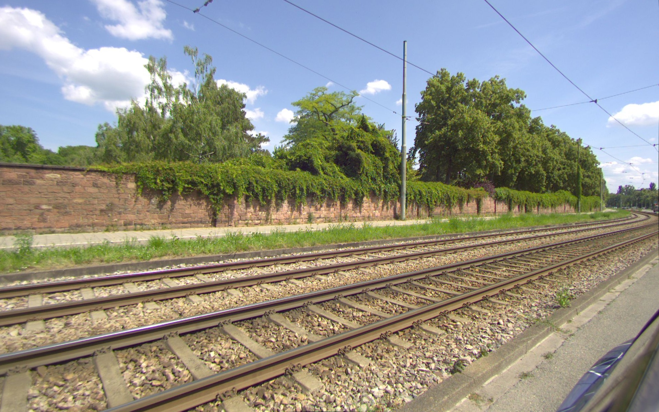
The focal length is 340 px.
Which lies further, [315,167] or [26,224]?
[315,167]

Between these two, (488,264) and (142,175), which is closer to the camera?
(488,264)

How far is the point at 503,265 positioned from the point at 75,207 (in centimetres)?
1302

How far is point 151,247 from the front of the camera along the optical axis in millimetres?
7999

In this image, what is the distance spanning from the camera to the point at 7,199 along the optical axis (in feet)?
33.4

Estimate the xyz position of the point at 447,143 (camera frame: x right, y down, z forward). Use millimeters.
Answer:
(13206, -6066, 36775)

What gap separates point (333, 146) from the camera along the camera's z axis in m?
21.3

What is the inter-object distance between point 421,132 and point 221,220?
36915 mm

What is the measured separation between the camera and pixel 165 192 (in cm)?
1290

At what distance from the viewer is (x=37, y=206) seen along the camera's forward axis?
1061 centimetres

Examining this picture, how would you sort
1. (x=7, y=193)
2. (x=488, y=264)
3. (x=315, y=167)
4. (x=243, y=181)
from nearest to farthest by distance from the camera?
1. (x=488, y=264)
2. (x=7, y=193)
3. (x=243, y=181)
4. (x=315, y=167)

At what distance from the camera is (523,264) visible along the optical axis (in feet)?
28.4

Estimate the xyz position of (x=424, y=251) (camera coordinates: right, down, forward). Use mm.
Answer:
(2846, 1364, 9777)

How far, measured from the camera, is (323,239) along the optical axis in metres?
10.7

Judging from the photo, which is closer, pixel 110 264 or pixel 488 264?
pixel 110 264

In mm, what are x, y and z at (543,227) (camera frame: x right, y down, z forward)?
(14152, 1576, 22057)

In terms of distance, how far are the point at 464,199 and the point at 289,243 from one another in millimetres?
23582

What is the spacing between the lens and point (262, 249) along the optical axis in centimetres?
921

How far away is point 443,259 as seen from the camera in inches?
370

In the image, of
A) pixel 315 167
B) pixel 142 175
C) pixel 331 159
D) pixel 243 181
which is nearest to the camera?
pixel 142 175

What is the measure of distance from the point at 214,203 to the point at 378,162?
10791mm

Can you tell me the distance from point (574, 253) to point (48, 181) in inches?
664

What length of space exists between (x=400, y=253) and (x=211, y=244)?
553 centimetres
